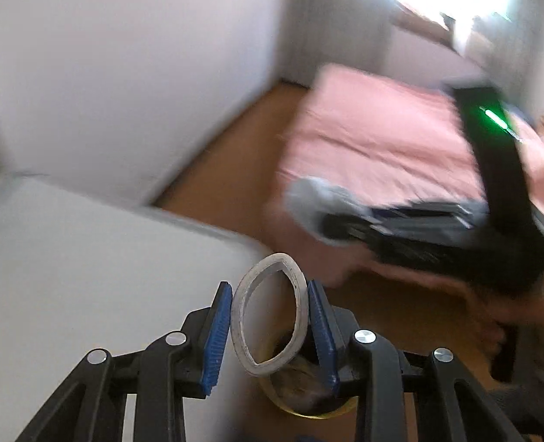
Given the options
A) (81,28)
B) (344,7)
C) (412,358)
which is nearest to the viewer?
(412,358)

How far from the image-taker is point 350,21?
6.846ft

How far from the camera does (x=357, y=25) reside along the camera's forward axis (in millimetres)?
2097

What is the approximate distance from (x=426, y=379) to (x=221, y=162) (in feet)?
5.05

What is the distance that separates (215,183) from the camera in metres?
1.38

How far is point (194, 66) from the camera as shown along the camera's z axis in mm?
1078

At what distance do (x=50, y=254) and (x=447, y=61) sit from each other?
3.31 m

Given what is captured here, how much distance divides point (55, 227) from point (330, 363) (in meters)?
0.29

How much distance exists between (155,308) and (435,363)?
18.7 cm

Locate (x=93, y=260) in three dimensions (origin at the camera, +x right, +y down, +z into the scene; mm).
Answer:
(-161, 36, 200)

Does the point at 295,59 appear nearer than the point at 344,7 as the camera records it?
No

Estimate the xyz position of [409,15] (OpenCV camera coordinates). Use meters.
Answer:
(1.501, -2.210, 1.937)

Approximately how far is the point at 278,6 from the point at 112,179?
2.02 metres

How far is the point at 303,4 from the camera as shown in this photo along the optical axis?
206.5 cm

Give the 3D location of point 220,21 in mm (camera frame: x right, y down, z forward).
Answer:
(-264, -1048, 1093)

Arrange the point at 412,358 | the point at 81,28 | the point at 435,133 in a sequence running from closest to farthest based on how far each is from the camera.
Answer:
1. the point at 412,358
2. the point at 81,28
3. the point at 435,133

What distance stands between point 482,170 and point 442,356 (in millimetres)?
101

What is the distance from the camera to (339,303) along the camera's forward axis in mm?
968

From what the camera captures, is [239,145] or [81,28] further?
[239,145]

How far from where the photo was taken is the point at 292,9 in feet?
6.79

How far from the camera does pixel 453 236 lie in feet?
0.39

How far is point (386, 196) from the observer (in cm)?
71.7

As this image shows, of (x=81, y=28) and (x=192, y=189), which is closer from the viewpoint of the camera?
(x=81, y=28)
